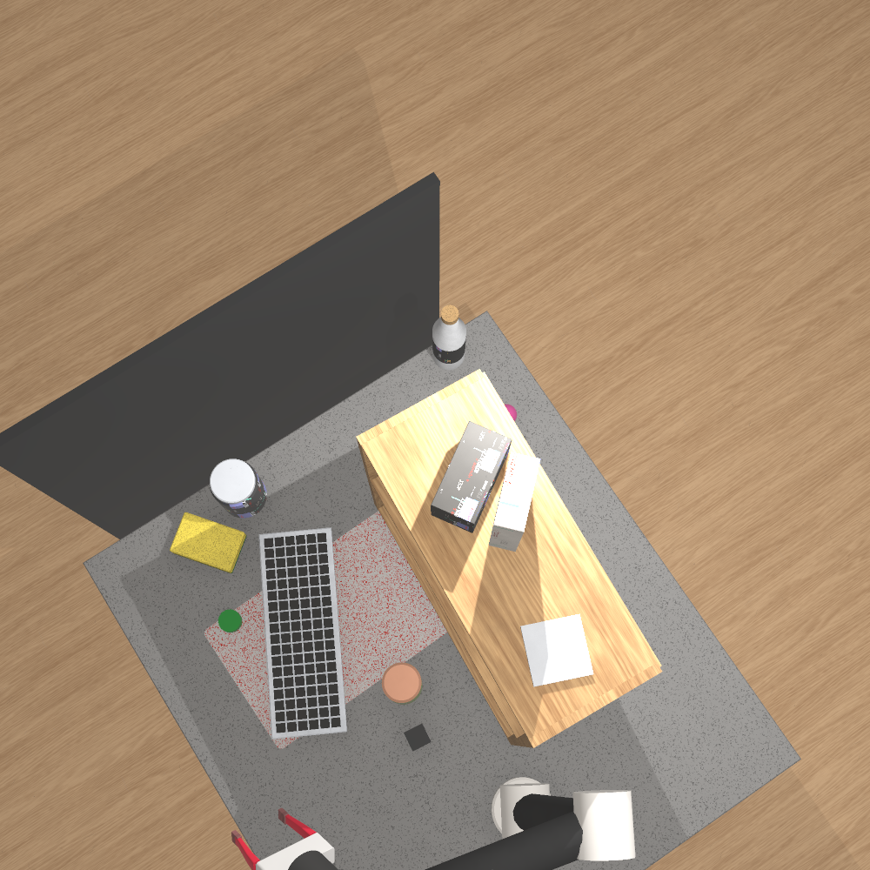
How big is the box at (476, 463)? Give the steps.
Physical size ~ 13.5 cm
Endpoints: (449, 523), (491, 431)
Size in pixels = sqrt((491 - 449)**2 + (523 - 431)**2) = 101 px
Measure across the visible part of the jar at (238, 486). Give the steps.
Physical size ~ 8.1 cm
Endpoints: (219, 502), (257, 473)
Size in pixels = sqrt((257 - 219)**2 + (502 - 473)**2) = 48 px
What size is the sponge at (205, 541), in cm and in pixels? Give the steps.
Physical size ~ 12.0 cm
Endpoints: (176, 531), (240, 553)
Size in pixels = sqrt((240 - 176)**2 + (553 - 531)**2) = 68 px
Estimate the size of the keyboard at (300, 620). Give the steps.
Physical size ~ 35.7 cm
Endpoints: (293, 531), (309, 735)
Size in pixels = sqrt((309 - 293)**2 + (735 - 531)**2) = 205 px
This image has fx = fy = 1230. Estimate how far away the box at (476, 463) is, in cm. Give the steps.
Distance = focal length * physical size / size in pixels = 1230 * 13.5 / 101 = 164.4 cm
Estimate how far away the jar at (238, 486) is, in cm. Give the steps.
Distance = focal length * physical size / size in pixels = 1230 * 8.1 / 48 = 207.6 cm
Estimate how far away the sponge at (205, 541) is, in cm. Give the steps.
Distance = focal length * physical size / size in pixels = 1230 * 12.0 / 68 = 217.1 cm
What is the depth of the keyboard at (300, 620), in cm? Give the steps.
Distance = focal length * physical size / size in pixels = 1230 * 35.7 / 205 = 214.2 cm
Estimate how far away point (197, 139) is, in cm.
317.2
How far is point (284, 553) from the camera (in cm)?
218.6
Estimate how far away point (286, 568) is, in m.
2.180
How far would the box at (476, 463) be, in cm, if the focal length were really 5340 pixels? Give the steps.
Distance = focal length * physical size / size in pixels = 5340 * 13.5 / 101 = 713.8 cm
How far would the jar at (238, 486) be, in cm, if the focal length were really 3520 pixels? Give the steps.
Distance = focal length * physical size / size in pixels = 3520 * 8.1 / 48 = 594.0 cm
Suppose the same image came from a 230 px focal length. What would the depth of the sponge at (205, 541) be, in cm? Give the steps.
Distance = focal length * physical size / size in pixels = 230 * 12.0 / 68 = 40.6 cm
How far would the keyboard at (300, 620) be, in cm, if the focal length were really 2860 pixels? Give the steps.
Distance = focal length * physical size / size in pixels = 2860 * 35.7 / 205 = 498.1 cm
